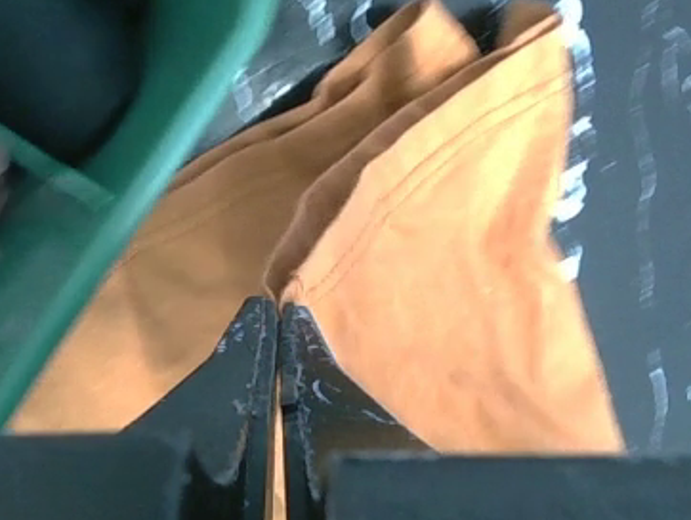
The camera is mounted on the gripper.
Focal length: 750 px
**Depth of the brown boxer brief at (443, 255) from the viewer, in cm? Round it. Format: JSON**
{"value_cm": 26}

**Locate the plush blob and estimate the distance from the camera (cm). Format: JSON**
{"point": null, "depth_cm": null}

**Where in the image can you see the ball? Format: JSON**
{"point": null}

